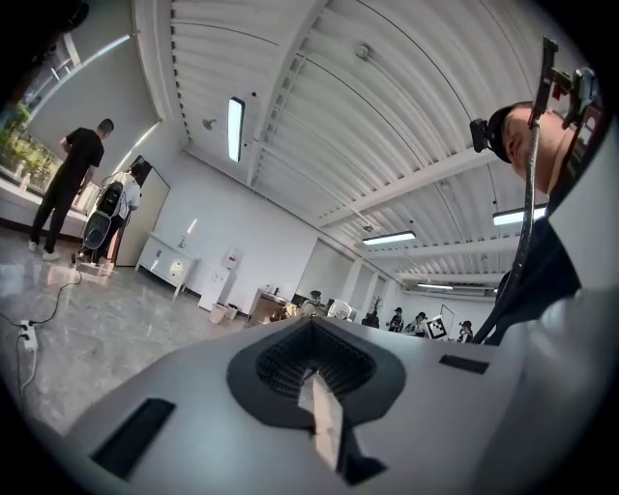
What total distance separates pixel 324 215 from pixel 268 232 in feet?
4.736

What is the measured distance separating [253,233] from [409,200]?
3.218 meters

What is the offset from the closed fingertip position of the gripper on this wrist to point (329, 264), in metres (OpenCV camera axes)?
(0.544, 0.469, 4.145)

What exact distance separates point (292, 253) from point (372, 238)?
6.409 feet

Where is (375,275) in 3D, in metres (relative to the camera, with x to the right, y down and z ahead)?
(2.317, 1.011, 4.900)

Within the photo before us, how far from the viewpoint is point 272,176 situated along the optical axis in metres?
2.868

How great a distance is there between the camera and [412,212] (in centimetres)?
222.2

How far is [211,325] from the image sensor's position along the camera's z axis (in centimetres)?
191.8

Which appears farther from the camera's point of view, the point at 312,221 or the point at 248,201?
the point at 312,221

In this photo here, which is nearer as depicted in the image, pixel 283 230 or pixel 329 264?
pixel 283 230

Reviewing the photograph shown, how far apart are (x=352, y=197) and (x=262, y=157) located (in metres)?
1.850

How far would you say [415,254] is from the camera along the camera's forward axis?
3.125 m

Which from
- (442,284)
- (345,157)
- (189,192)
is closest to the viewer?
(345,157)

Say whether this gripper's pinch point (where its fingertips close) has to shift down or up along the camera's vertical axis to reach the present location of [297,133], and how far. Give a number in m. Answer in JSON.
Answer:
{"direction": "up", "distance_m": 1.632}

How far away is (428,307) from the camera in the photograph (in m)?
4.012

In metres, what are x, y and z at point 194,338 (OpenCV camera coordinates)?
(-1.454, 1.162, 1.371)

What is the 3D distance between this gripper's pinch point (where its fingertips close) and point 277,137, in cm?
255.0

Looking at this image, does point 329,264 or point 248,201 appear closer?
point 248,201

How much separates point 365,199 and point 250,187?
2572mm

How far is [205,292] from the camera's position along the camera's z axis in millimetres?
2360

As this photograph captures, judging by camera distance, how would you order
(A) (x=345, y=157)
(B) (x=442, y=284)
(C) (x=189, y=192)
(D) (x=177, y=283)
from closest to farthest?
(A) (x=345, y=157), (D) (x=177, y=283), (C) (x=189, y=192), (B) (x=442, y=284)

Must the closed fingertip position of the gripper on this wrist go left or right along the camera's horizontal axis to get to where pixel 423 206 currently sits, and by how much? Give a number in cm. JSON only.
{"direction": "right", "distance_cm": 181.6}

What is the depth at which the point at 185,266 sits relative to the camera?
2.220m

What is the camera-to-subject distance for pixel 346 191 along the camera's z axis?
2507 mm

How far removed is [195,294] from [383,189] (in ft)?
13.435

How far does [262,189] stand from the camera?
329.6cm

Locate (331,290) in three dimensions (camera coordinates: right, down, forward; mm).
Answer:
(614, 1303, 4213)
